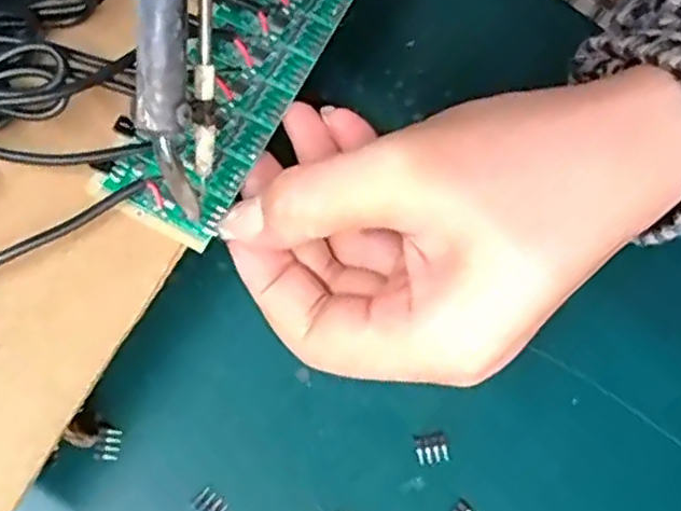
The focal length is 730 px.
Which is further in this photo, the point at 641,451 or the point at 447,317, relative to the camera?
the point at 641,451

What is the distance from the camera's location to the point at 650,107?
0.183 meters

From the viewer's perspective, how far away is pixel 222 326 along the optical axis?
0.784ft

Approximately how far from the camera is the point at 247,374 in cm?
23.6

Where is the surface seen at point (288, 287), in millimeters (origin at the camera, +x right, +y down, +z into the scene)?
(-16, 9, 209)

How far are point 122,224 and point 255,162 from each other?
4.4 cm

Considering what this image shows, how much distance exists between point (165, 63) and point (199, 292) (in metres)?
0.087

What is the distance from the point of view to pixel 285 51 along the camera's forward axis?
0.229 m

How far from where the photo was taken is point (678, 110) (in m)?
0.184

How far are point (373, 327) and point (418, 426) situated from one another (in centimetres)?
5.6

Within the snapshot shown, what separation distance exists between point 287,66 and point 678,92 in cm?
11.0

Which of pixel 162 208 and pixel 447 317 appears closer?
pixel 447 317

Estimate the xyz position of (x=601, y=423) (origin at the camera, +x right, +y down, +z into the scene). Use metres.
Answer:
(0.079, 0.051, 0.236)

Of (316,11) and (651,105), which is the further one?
(316,11)

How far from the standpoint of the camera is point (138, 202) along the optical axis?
21.2 centimetres

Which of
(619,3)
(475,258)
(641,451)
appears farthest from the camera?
(619,3)

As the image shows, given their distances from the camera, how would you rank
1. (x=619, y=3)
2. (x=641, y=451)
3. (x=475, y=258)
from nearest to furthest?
1. (x=475, y=258)
2. (x=641, y=451)
3. (x=619, y=3)

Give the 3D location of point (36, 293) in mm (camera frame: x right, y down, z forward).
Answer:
(-89, 11, 206)

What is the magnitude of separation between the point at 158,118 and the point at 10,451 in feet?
0.322

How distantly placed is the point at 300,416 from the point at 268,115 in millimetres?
95

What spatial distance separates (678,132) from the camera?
18.5 centimetres

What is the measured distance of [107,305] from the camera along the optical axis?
0.206 metres

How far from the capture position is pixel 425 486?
229 millimetres
